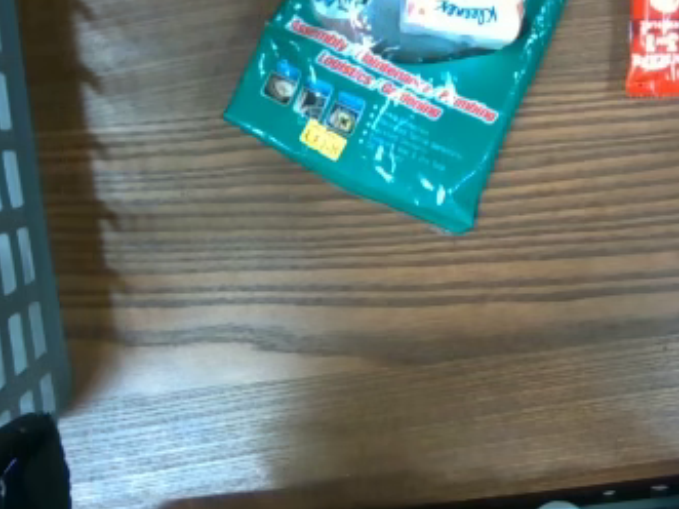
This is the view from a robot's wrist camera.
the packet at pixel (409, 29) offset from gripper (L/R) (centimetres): 1.0 to the right
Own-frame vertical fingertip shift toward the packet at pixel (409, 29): up
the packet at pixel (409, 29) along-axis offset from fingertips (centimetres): 25.4
